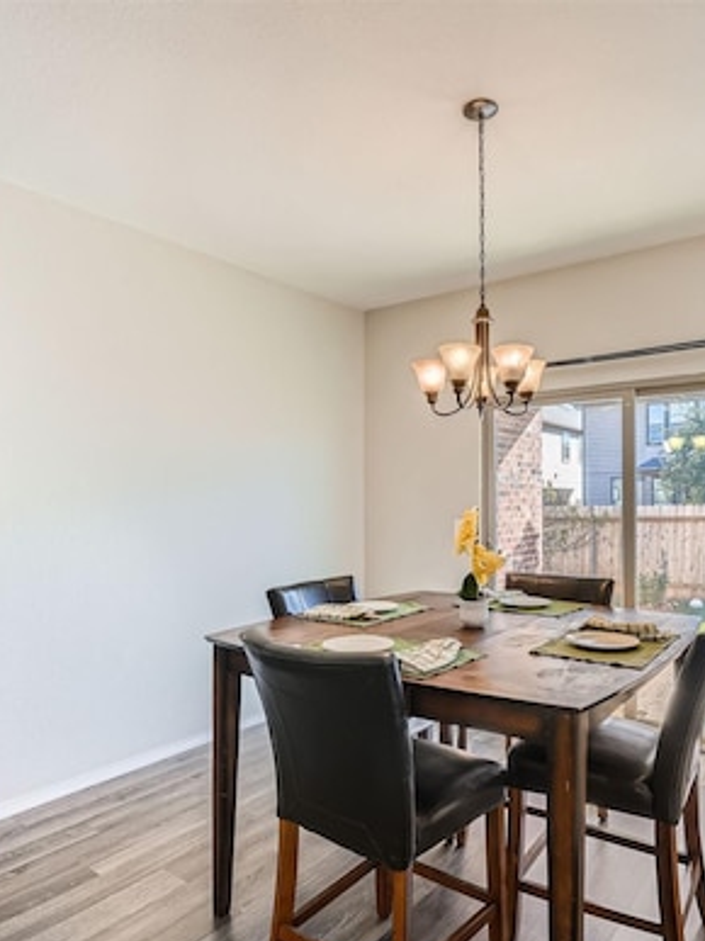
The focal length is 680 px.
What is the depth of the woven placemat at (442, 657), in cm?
191.2
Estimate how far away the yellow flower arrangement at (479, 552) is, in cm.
235.5
